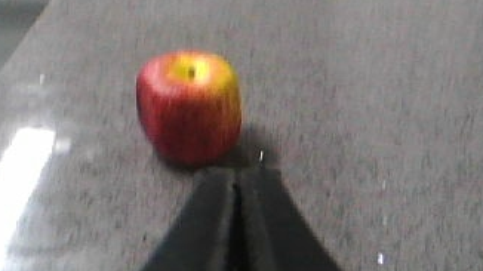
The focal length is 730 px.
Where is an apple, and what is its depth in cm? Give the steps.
Location: (187, 88)
Edge pixels: (188, 51), (188, 166)
Size in pixels = 166 - 51 = 115 px
Physical size ~ 7.8 cm
Distance from the camera = focal length * physical size / size in pixels = 730 * 7.8 / 115 = 49.5 cm
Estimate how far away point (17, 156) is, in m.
0.497
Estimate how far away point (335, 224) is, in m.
0.447
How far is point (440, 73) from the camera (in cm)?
63.1
